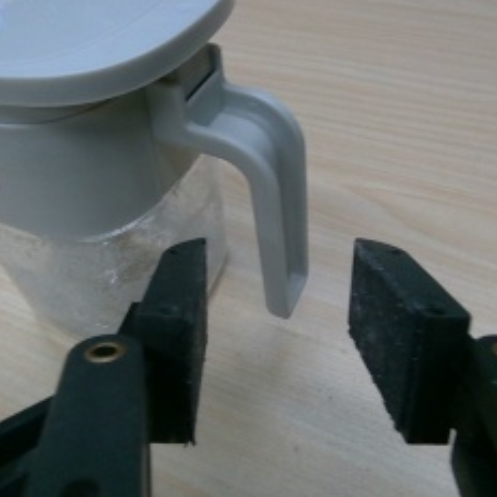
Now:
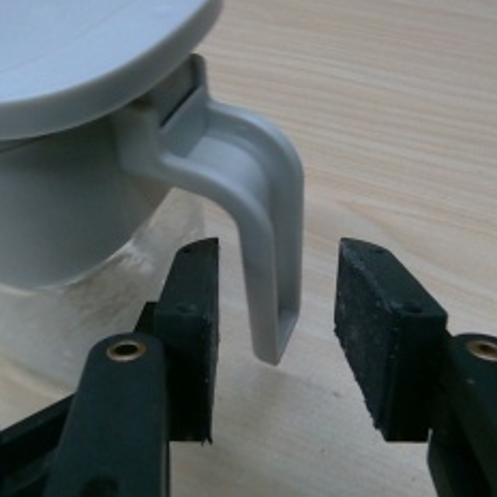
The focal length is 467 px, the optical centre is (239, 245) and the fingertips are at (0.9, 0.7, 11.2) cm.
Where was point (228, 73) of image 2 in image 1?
[245, 74]
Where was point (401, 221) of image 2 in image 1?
[404, 201]
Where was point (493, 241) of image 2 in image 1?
[490, 217]
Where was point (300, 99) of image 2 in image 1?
[310, 96]
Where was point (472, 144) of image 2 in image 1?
[472, 132]
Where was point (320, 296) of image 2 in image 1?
[328, 268]
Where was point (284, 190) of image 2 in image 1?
[289, 154]
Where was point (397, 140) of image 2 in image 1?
[400, 130]
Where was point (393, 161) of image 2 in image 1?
[396, 149]
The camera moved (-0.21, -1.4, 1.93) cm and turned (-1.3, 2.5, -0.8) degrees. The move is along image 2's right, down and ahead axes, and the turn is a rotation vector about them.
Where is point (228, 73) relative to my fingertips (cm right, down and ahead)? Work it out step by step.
In image 1: (245, 74)
Lens distortion: small, but there's too little parallax to triangulate reliably
Depth: about 27.9 cm
Right of the camera = (x - centre x) * depth / focal length = (228 - 239) * 27.9 / 467 = -0.7 cm
Down from the camera = (y - centre y) * depth / focal length = (73 - 245) * 27.9 / 467 = -10.3 cm
Offset = (right, down, depth) - fingertips = (-0.7, -10.3, 27.9) - (0.9, 0.7, 11.2) = (-1.6, -11.0, 16.7) cm
Between the fingers? no
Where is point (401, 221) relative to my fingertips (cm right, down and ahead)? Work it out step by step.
In image 1: (404, 201)
Lens distortion: small
Corrected for the turn = (404, 201) rotated by (1.3, -2.5, 0.8) degrees = (382, 193)
Shift in y = 193 - 221 = -28 px
Pixels from centre = 193 - 245 = -52 px
Depth = (focal length * move down - pixels from centre * move ahead) / shift = (467 * (-1.4) - (-52) * 1.93) / (-28) = (-653.8 - (-100.36)) / (-28) = -553.44 / (-28) = 19.8 cm
Right of the camera = (x - centre x) * depth / focal length = (401 - 239) * 19.8 / 467 = 6.9 cm
Down from the camera = (y - centre y) * depth / focal length = (221 - 245) * 19.8 / 467 = -1.0 cm
Offset = (right, down, depth) - fingertips = (6.9, -1.0, 19.8) - (0.9, 0.7, 11.2) = (6.0, -1.7, 8.6) cm
Between the fingers? no
